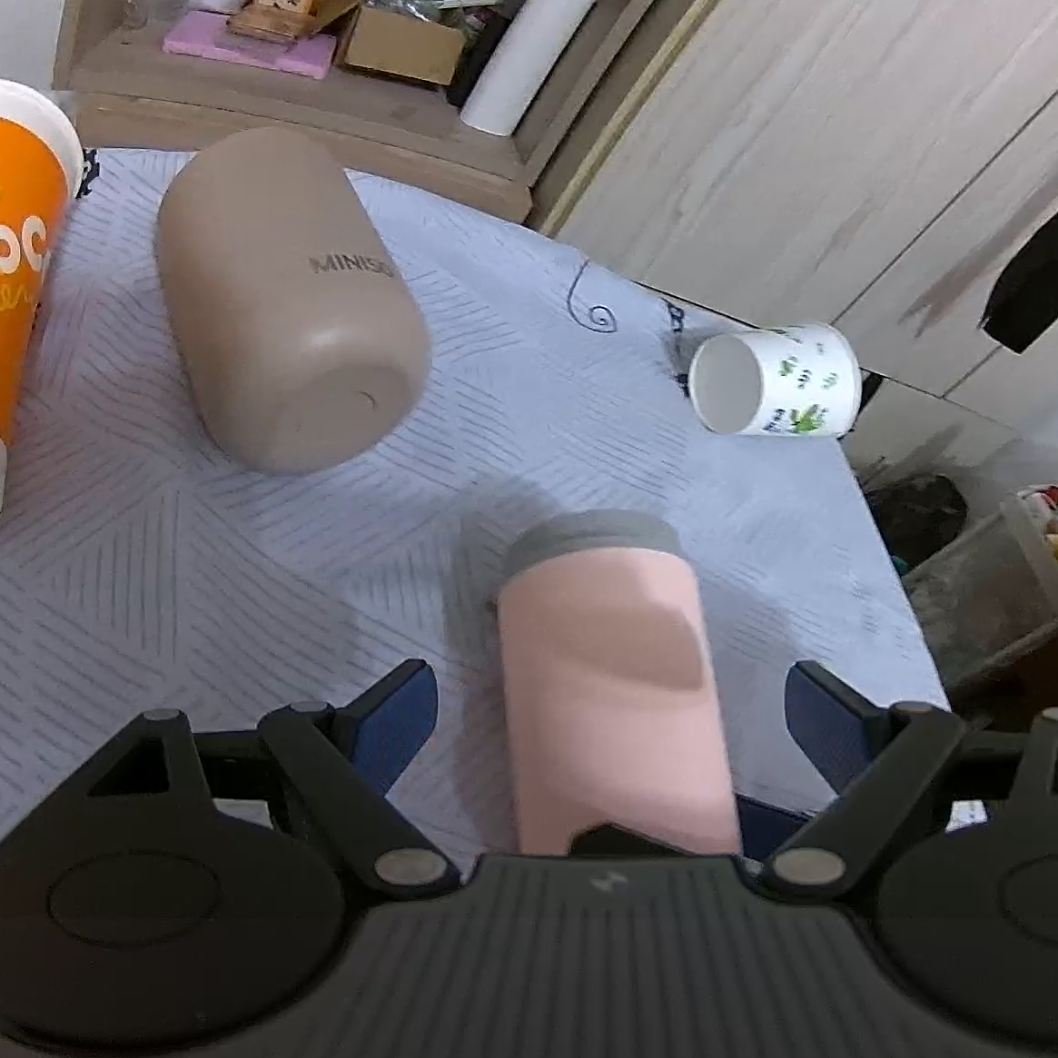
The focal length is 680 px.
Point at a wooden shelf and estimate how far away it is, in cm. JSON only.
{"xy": [307, 106], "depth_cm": 47.7}
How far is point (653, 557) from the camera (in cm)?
18.5
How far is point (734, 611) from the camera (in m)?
0.28
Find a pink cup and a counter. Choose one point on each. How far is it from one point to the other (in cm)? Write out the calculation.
Pink cup: pixel (614, 678), depth ≈ 16.8 cm
Counter: pixel (143, 606), depth ≈ 15.7 cm
Offset in the image plane ≈ 13.3 cm
Depth offset = 16.8 - 15.7 = 1.1 cm
Total distance = √(offset in the image plane² + depth offset²) = √(13.3² + 1.1²) = 13.3 cm
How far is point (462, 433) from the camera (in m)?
0.26
